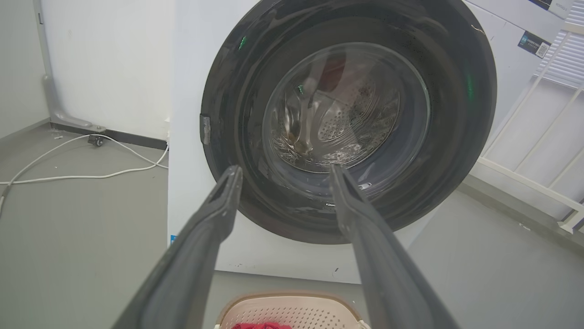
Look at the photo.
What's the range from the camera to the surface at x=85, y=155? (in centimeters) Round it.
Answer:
90
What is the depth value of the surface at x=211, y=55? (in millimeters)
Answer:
342
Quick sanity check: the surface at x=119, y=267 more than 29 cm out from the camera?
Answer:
Yes.
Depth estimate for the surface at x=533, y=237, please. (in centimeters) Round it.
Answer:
124
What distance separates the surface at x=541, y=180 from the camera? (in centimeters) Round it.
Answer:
149
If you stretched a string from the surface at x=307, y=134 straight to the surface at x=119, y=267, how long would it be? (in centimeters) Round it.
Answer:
60
